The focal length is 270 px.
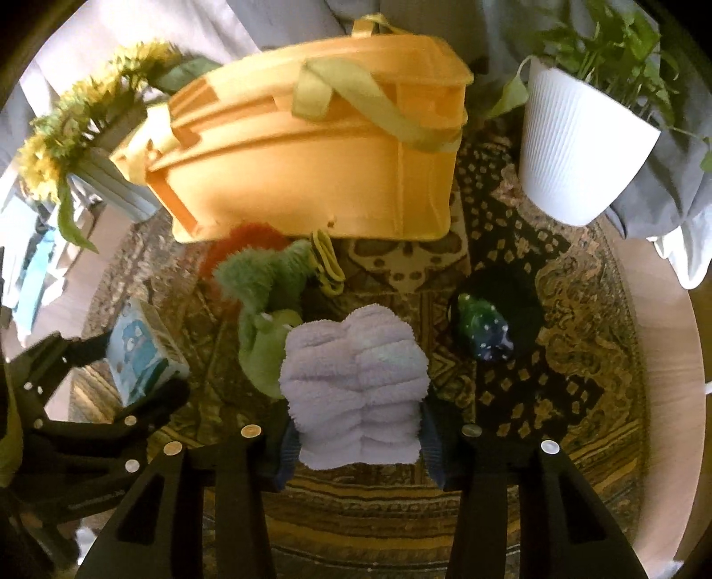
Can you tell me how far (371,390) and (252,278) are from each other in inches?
4.01

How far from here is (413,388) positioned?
97mm

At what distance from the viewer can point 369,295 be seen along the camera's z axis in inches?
8.17

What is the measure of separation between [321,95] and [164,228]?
299 mm

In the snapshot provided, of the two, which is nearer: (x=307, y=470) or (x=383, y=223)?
(x=307, y=470)

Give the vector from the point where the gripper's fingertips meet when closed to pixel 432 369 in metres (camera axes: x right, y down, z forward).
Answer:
(0.047, 0.006, 0.049)

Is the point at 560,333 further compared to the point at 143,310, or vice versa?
the point at 560,333

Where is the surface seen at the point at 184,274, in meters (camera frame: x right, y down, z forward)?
(-0.184, -0.032, 0.242)

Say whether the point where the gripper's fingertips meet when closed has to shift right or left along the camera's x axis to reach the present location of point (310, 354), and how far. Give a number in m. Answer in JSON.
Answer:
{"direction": "left", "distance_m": 0.019}

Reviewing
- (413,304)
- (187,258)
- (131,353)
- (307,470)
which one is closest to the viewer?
(131,353)

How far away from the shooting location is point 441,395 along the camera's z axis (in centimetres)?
17.0

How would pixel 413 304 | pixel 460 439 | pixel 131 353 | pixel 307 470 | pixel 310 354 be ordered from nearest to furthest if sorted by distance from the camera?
pixel 460 439 < pixel 310 354 < pixel 131 353 < pixel 307 470 < pixel 413 304

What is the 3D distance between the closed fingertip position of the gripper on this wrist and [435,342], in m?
0.078

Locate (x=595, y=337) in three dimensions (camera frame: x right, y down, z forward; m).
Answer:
(0.198, 0.027, 0.167)

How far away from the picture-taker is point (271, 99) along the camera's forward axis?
0.115m

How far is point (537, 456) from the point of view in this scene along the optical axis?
61 mm

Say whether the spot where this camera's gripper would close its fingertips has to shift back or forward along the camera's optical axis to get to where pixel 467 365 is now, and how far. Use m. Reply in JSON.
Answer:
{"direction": "forward", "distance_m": 0.047}

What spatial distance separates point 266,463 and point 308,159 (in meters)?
0.178

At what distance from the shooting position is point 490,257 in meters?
0.211

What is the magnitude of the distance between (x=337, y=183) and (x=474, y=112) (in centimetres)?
25.0

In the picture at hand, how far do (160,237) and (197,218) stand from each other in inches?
3.89

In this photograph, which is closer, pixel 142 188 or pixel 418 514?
pixel 418 514

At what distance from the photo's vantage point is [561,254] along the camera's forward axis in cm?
20.5

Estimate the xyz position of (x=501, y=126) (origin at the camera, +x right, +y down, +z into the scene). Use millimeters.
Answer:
(181, -230, 262)

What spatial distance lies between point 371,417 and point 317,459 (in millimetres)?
32

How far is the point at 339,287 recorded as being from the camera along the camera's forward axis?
7.98 inches

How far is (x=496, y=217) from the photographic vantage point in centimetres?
22.9
